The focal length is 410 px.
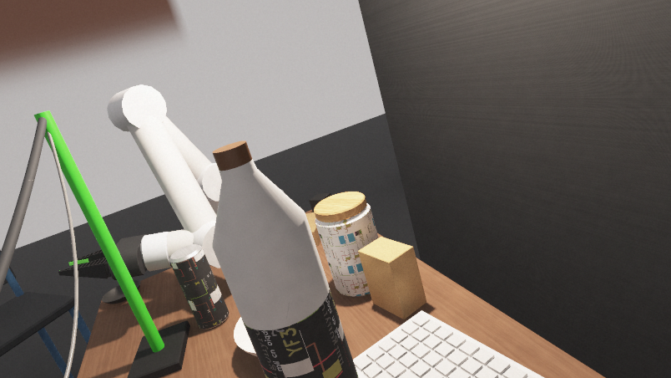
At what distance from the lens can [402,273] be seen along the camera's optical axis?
21.73 inches

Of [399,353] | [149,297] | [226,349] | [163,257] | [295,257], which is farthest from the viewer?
[149,297]

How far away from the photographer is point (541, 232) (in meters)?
0.736

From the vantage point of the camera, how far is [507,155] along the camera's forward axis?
2.426 ft

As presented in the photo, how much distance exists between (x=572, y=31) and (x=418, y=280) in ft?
1.260

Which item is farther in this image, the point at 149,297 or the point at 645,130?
the point at 149,297

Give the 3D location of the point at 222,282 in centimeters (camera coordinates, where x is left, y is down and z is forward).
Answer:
(22.4, 18.5, 81.4)

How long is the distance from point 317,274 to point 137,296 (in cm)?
36.5

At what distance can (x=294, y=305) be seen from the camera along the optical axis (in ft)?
1.159

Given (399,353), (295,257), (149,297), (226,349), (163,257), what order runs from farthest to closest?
1. (149,297)
2. (163,257)
3. (226,349)
4. (399,353)
5. (295,257)

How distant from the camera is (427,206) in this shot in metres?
1.075

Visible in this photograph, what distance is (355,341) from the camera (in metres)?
0.550

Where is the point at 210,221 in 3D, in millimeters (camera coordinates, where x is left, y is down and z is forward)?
(221, 57, 725)

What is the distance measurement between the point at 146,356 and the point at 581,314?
716 mm

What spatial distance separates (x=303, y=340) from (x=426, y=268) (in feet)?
1.142

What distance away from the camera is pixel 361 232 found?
23.89 inches

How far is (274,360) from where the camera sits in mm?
370

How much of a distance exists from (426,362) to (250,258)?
9.94 inches

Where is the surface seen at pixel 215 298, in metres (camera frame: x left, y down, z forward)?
(0.193, 0.176, 0.662)

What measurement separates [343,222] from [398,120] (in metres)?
0.520

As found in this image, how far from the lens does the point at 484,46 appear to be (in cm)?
69.3

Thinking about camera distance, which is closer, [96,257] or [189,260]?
[189,260]

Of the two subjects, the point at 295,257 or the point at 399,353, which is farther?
the point at 399,353
